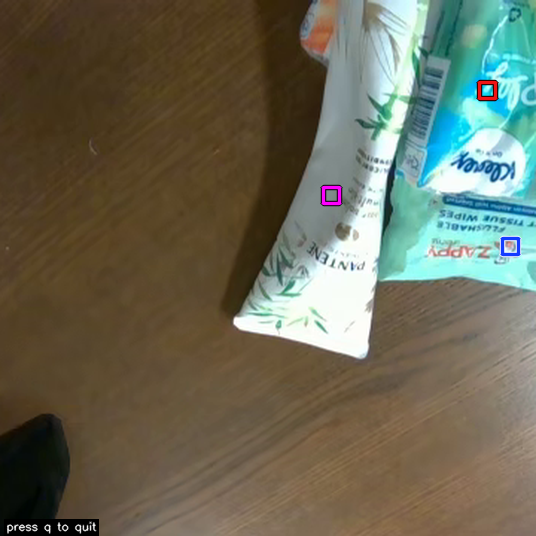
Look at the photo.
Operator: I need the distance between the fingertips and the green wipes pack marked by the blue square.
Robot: 18.1 cm
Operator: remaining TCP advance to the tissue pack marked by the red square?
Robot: 12.1 cm
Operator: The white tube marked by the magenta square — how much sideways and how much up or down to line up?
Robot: right: 1.2 cm / up: 0.8 cm
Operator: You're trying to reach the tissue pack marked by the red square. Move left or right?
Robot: right
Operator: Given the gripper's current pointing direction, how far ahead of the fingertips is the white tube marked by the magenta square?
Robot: 14.7 cm
